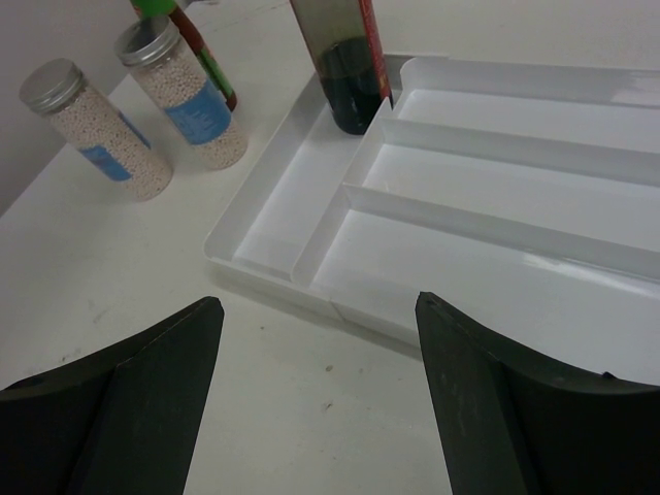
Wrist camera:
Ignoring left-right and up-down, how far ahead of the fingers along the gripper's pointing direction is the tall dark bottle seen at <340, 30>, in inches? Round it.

Approximately 10 inches

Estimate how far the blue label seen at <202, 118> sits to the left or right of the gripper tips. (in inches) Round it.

Left 5 inches

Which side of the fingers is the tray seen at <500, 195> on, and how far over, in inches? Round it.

Right 6 inches

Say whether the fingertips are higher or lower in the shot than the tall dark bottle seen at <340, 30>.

Lower

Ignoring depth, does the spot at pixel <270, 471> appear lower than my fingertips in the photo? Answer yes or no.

Yes

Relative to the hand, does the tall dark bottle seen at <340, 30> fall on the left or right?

Right

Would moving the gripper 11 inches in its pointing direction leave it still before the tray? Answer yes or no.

No

